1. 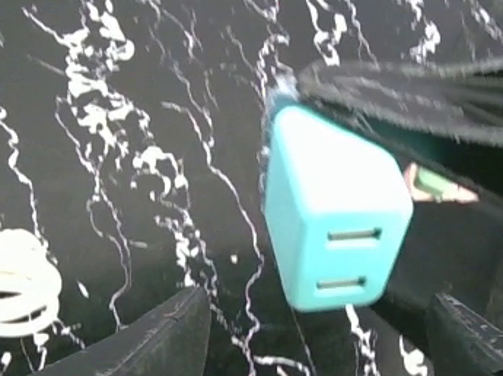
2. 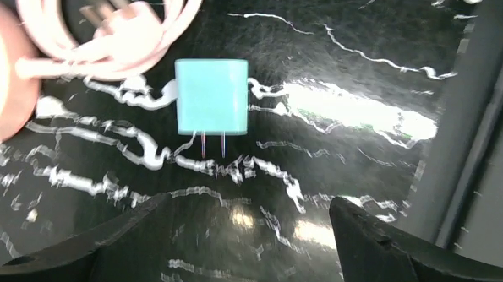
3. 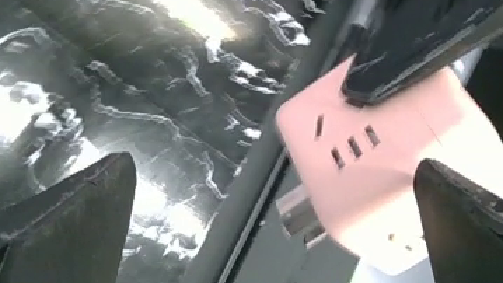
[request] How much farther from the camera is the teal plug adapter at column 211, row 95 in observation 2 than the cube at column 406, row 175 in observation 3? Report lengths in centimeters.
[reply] 3 cm
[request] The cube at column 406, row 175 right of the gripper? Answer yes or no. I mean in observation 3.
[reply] yes
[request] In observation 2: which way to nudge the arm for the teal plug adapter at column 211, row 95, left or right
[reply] left
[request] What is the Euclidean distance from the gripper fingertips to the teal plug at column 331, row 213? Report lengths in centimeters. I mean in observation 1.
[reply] 4 cm
